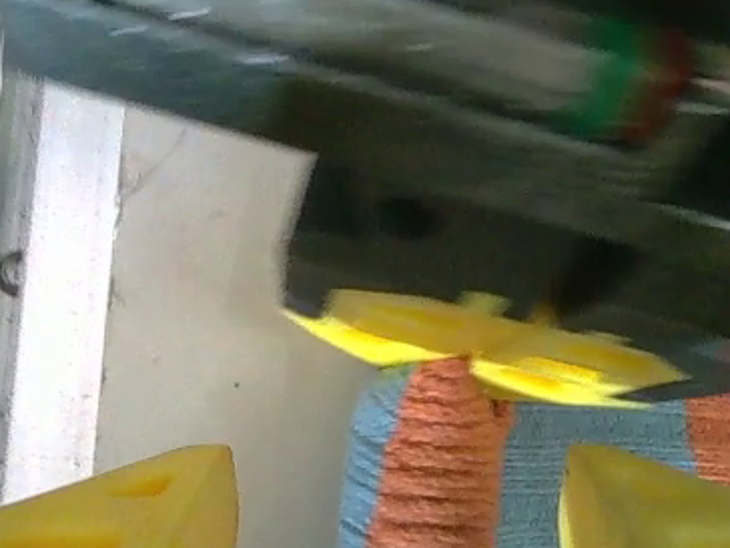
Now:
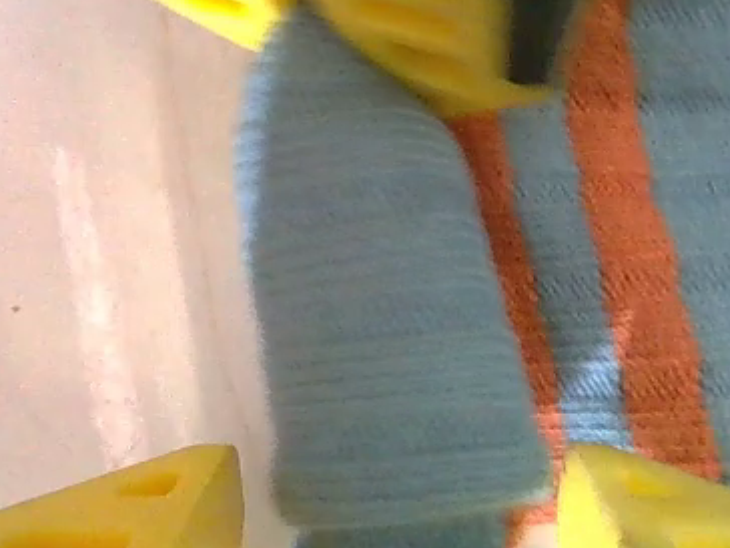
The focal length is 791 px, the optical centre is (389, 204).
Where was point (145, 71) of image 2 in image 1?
hidden
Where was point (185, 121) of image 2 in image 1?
hidden
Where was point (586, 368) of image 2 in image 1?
out of view
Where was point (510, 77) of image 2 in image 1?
moved
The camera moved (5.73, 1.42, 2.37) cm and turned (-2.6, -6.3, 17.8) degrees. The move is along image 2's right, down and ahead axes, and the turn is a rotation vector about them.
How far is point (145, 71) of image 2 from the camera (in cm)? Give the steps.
In image 1: hidden, so can't triangulate
Estimated depth ≈ 13.1 cm
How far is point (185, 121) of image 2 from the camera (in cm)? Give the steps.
In image 1: hidden, so can't triangulate
Estimated depth ≈ 12.8 cm
